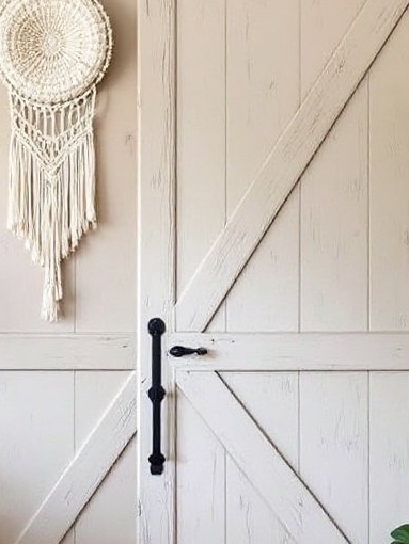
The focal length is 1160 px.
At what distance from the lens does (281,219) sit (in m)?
3.79

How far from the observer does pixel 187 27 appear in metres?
3.82

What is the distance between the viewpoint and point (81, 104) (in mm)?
3835

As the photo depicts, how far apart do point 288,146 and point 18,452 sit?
1.33 metres

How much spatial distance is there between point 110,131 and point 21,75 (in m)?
0.34

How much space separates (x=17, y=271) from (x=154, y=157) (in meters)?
0.58

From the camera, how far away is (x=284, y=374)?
376 centimetres

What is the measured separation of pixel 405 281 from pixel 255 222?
1.71 feet

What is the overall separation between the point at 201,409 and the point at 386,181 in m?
0.95

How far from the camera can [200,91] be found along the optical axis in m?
3.80

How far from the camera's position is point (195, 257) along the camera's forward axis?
3776 mm

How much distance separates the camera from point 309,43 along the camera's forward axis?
12.6 ft

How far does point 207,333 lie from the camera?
3754 millimetres

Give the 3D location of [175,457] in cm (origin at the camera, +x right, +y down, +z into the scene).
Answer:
(-9, 60, 372)

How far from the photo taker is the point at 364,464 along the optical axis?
375 centimetres

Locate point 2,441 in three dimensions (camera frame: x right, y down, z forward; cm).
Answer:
(-66, 56, 376)

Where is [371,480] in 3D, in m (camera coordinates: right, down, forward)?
(0.54, 0.68, 3.75)

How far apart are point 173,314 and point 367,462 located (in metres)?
0.80
